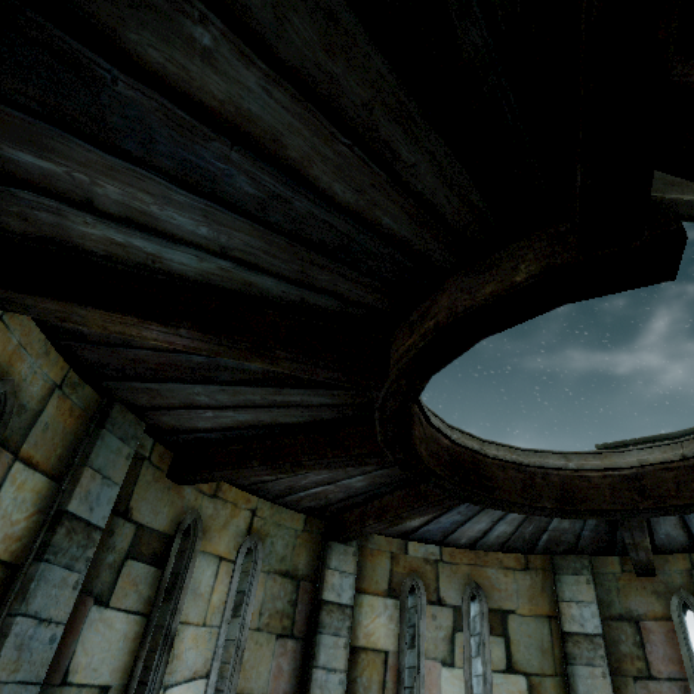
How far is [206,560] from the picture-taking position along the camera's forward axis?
5.26 metres

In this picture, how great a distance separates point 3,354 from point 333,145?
266 cm

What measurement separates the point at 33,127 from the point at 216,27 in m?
1.07

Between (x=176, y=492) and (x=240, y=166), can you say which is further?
(x=176, y=492)

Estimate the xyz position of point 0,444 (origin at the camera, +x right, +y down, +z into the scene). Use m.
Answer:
(-2.36, 0.68, 3.31)

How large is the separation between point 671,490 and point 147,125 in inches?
198

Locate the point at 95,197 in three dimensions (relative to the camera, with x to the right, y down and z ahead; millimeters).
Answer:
(-1310, -777, 2561)

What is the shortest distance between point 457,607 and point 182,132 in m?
6.78

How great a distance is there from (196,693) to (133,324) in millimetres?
4033

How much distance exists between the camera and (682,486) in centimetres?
424

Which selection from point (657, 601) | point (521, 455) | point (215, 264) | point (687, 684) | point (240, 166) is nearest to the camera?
point (240, 166)

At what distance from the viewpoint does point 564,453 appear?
16.2ft

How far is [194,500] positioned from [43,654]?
202 cm

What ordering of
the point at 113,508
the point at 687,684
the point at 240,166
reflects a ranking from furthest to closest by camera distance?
the point at 687,684
the point at 113,508
the point at 240,166

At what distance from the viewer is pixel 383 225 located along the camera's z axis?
2.48 m

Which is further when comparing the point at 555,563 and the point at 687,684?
the point at 555,563

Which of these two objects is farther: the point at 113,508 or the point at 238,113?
the point at 113,508

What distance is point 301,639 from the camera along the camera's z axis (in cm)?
566

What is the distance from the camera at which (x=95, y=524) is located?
13.1 ft

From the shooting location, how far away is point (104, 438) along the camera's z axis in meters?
4.18

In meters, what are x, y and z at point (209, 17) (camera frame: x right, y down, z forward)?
(-0.51, -1.22, 1.83)

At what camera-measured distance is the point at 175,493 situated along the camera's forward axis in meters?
5.13

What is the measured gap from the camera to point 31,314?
117 inches
